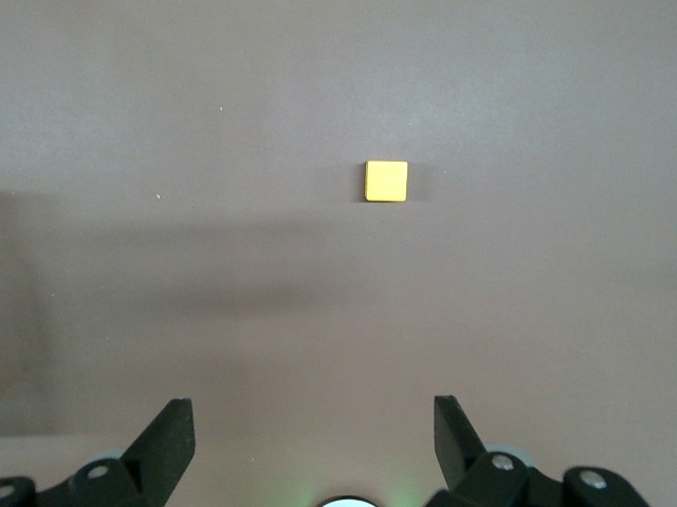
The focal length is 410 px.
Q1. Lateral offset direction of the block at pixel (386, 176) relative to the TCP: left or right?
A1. Right

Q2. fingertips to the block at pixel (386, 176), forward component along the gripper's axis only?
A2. About 0.392 m

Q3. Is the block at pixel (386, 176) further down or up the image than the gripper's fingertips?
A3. Up

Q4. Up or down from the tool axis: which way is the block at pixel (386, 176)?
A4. Up

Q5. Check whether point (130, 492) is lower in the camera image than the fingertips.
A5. Yes

